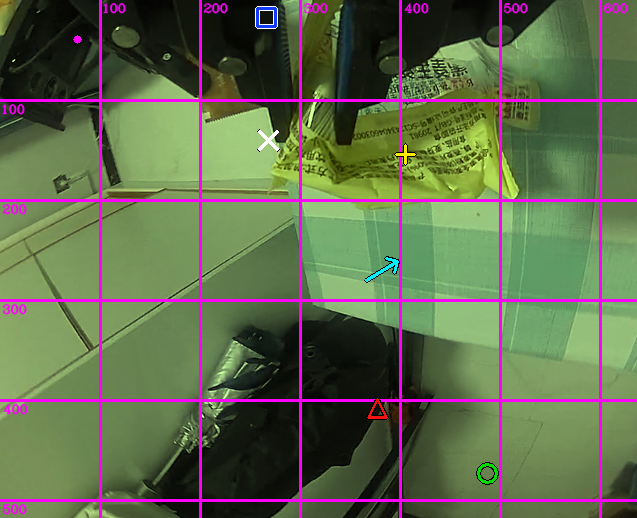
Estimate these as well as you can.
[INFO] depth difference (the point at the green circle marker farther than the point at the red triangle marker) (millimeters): 458
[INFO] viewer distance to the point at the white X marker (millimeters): 948
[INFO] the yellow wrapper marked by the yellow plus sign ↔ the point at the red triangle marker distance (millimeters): 660
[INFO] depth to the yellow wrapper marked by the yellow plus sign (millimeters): 119
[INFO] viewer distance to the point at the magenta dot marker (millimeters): 174
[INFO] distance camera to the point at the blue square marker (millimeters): 61
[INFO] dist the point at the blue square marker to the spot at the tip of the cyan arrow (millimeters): 306
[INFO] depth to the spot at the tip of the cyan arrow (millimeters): 347
